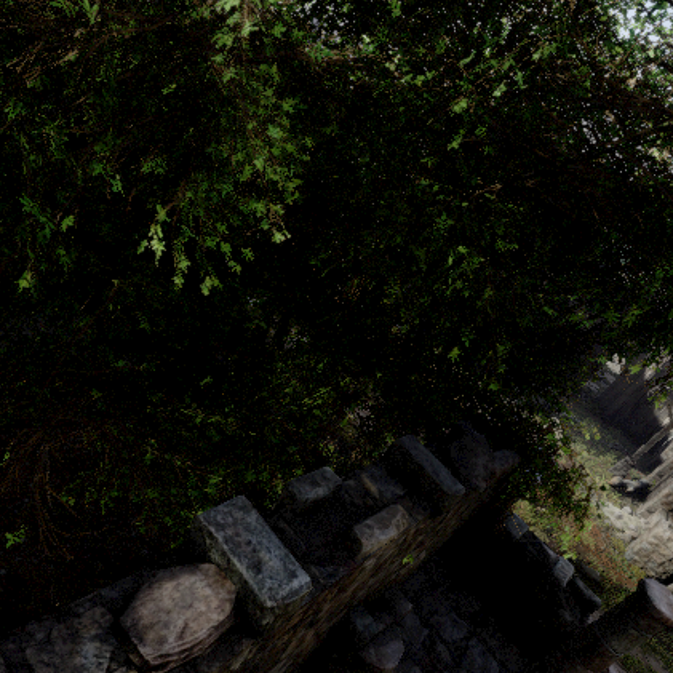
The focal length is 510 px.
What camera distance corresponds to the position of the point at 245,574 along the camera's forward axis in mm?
3018

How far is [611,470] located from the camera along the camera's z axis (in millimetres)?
26927

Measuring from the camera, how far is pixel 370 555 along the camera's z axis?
4054 millimetres

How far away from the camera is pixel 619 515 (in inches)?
860

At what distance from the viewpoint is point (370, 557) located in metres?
4.10

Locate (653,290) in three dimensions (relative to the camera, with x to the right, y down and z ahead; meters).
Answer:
(2.16, -0.31, 3.65)

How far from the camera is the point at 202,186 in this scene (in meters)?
3.10

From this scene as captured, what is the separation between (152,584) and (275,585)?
0.73m

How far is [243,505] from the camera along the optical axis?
3496 mm

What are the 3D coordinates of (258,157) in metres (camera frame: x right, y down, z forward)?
(-0.41, -0.90, 2.64)

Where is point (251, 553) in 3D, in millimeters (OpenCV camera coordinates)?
(-550, 1396, 3178)

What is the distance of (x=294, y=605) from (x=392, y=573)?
3062 millimetres

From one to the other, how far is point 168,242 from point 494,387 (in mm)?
4923

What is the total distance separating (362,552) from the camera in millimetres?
3908

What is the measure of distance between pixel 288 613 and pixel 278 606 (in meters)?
0.28

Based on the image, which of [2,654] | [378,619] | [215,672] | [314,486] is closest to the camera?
[2,654]

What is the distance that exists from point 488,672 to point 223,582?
879 centimetres

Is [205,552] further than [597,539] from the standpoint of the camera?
No

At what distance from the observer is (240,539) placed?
127 inches

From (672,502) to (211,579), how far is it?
84.0 feet

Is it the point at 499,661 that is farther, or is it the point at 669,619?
the point at 499,661

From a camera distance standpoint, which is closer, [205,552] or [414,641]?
[205,552]

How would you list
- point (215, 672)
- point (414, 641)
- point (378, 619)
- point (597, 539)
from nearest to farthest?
point (215, 672) → point (378, 619) → point (414, 641) → point (597, 539)
